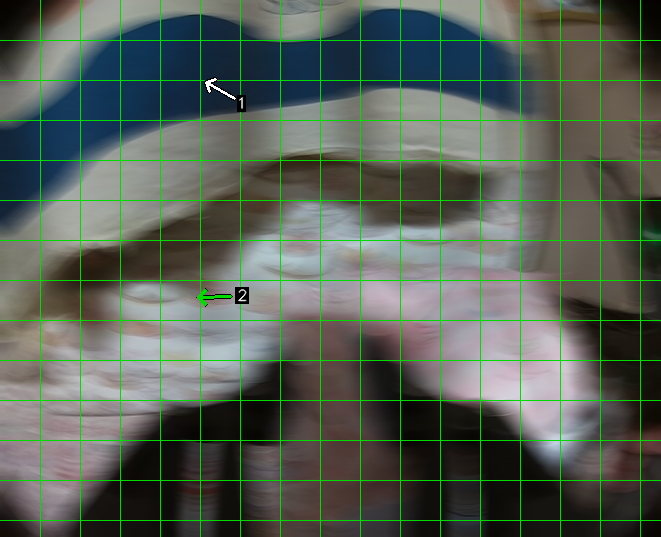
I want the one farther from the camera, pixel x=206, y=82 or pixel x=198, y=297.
pixel x=198, y=297
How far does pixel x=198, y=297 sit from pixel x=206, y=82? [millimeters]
159
